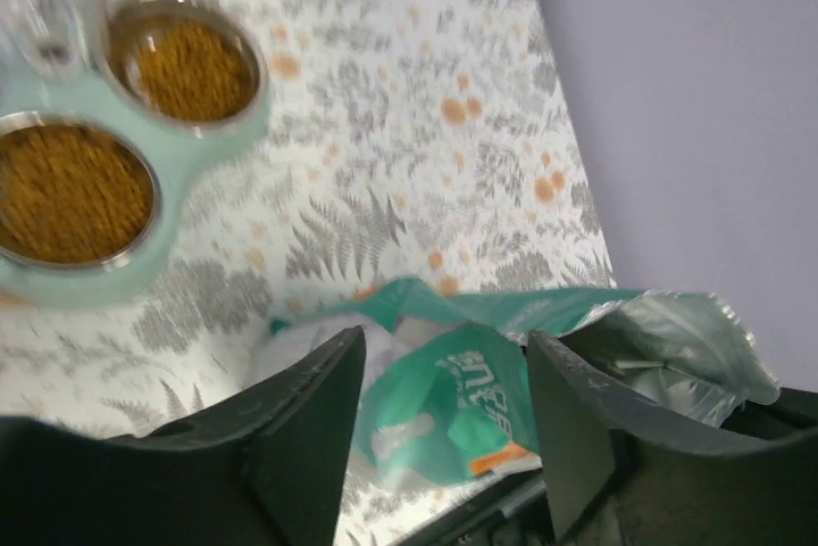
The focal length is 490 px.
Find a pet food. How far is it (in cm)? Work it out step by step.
Pixel: (57, 195)
Endpoints: (60, 123), (60, 264)
Size in the image = 264 − 123 = 141 px
Actual size ≈ 10.7 cm
Depth = focal length × actual size / size in the image = 490 × 10.7 / 141 = 37.2 cm
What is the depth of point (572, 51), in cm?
81.0
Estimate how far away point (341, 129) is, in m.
0.557
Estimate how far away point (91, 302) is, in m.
0.380
